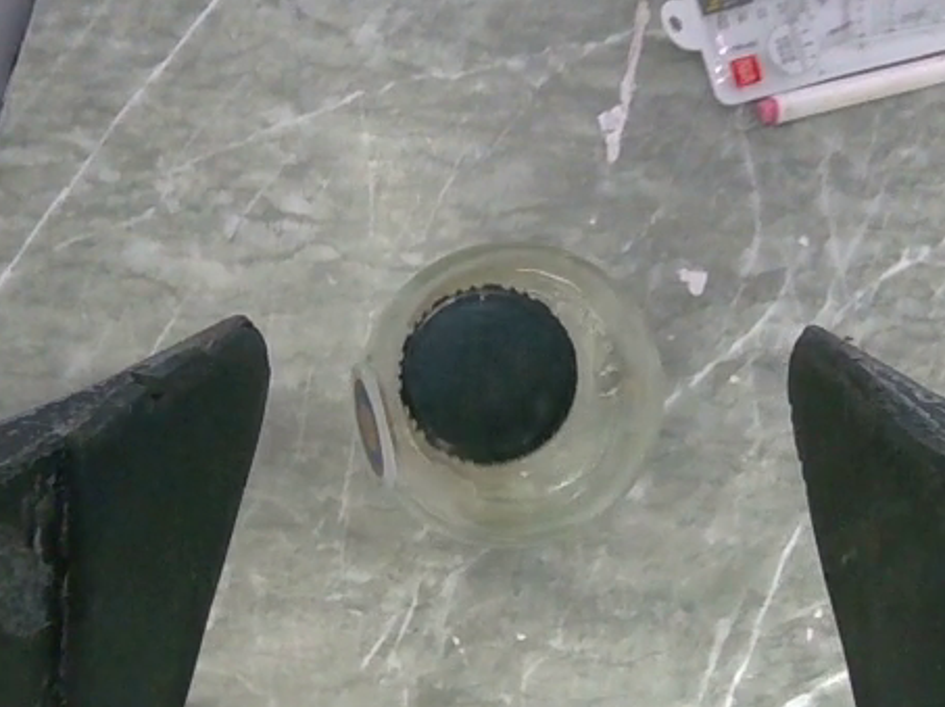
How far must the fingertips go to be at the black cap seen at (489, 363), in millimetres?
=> 11
